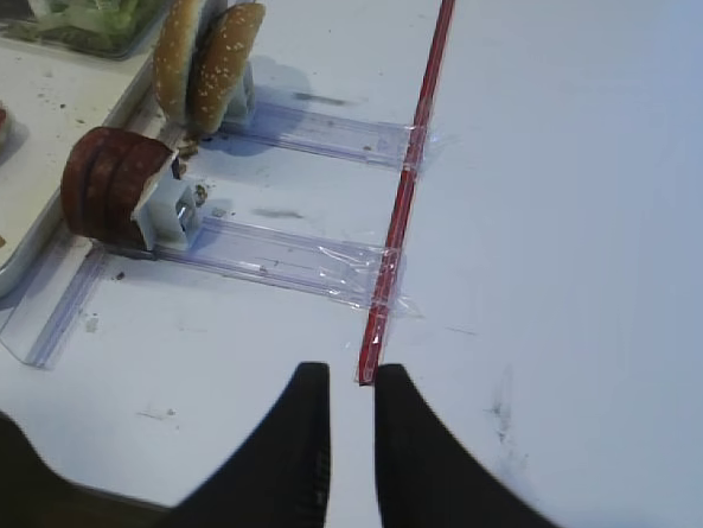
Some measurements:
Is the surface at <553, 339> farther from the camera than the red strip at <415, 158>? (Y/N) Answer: N
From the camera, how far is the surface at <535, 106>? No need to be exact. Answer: About 42 cm from the camera.
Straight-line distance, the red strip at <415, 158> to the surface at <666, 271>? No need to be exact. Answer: I'd say 17 cm.
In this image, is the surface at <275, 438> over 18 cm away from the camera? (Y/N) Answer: N
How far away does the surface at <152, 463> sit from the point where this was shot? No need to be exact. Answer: The depth is 28 cm.
